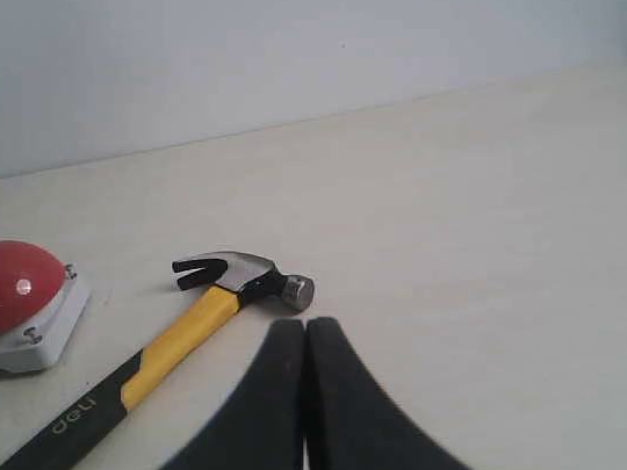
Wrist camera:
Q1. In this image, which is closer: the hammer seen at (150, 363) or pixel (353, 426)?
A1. pixel (353, 426)

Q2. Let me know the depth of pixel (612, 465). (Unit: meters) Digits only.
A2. 0.288

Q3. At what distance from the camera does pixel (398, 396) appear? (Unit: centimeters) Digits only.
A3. 33.7

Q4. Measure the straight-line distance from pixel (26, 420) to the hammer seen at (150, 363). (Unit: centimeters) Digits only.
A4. 8.7

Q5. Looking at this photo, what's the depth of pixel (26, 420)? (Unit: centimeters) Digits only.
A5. 36.5

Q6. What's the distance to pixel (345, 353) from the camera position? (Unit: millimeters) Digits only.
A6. 101

